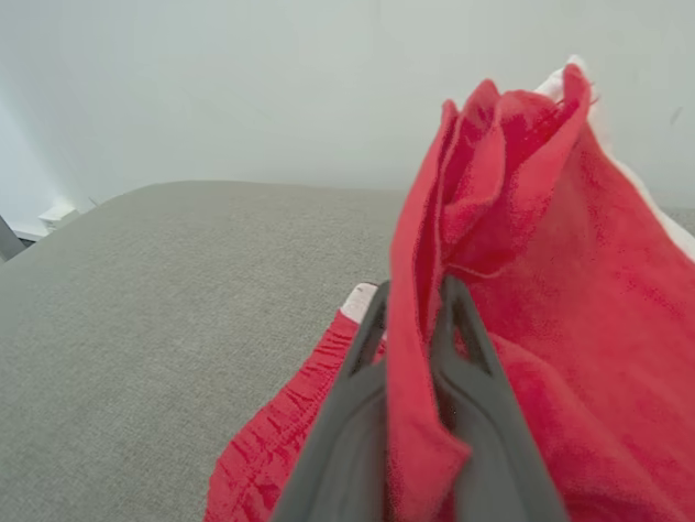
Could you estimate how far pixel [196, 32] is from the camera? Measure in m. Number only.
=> 0.689
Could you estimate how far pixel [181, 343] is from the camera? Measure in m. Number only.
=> 0.362
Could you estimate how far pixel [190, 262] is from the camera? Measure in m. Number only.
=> 0.474
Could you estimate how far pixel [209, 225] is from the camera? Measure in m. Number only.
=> 0.535
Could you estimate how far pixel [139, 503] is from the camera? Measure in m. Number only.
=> 0.261
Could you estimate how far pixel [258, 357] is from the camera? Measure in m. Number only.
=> 0.321
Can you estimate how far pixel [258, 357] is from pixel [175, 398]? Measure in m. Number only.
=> 0.049
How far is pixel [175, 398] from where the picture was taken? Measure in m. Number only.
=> 0.315
